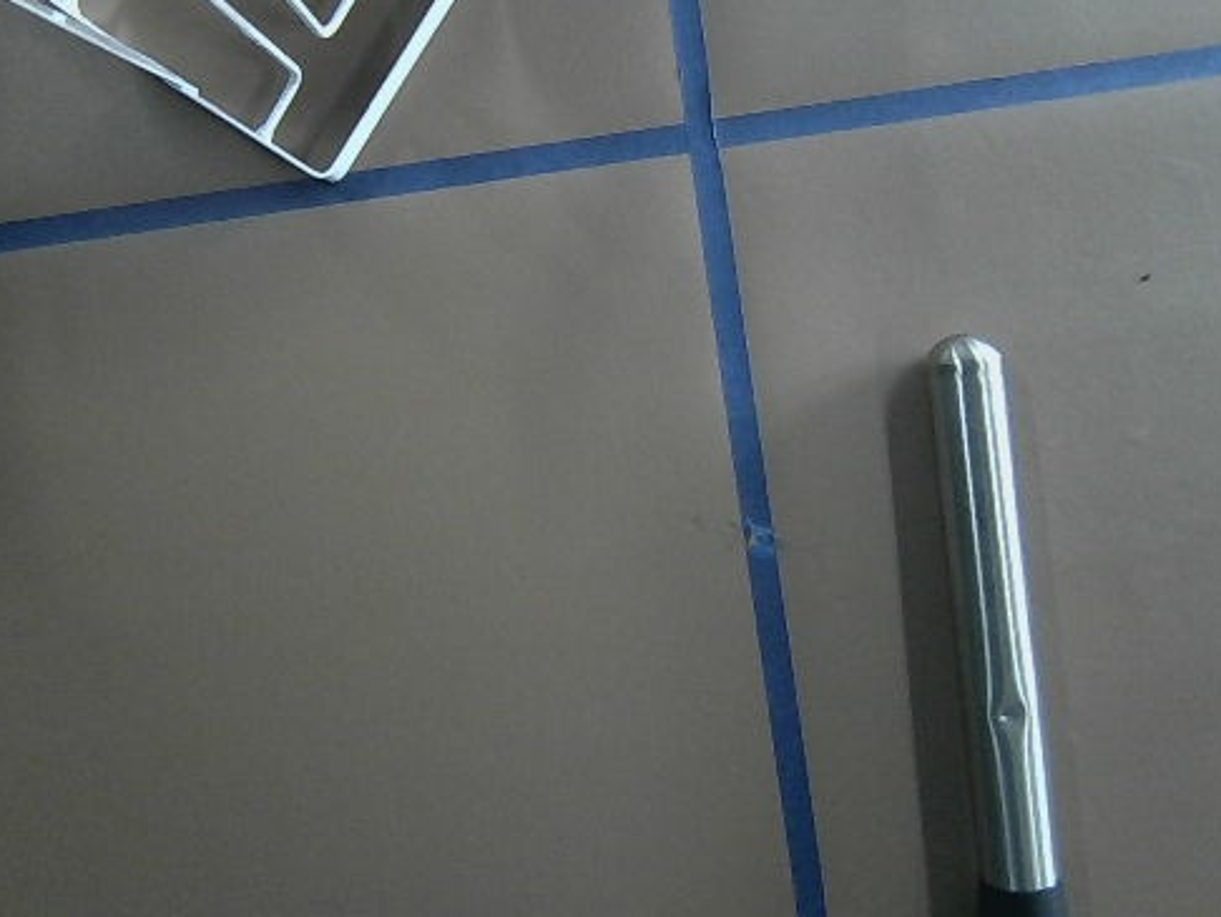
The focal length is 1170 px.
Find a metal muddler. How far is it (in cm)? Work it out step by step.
Location: (1006, 759)
Edges: (959, 631), (1029, 624)
Size in the image = sqrt((1029 - 959)^2 + (631 - 624)^2) = 70 px
True size: about 2.1 cm
Depth = focal length * true size / size in the image = 1170 * 2.1 / 70 = 35.1 cm
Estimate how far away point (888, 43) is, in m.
0.38
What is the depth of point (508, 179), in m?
0.39
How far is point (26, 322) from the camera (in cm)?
39.0
